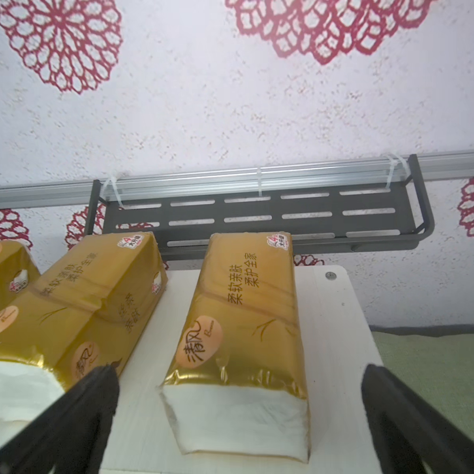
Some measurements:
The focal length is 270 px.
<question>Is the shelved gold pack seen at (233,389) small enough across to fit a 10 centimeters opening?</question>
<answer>yep</answer>
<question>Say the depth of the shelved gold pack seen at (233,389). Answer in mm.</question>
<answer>139</answer>
